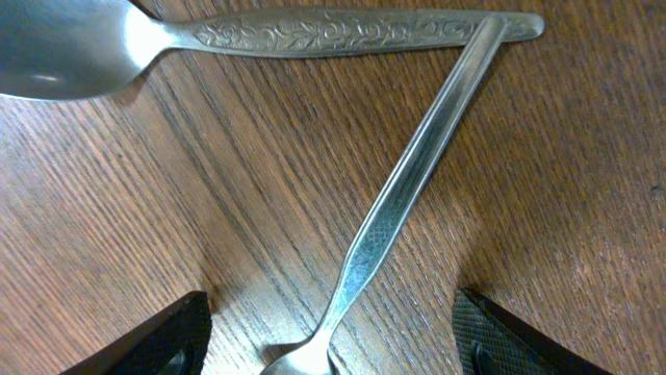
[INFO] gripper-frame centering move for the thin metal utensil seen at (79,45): left 0.061 m / up 0.068 m
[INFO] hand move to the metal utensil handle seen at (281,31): left 0.012 m / up 0.070 m / forward 0.019 m
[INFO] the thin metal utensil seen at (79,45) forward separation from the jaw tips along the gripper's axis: 0.017 m
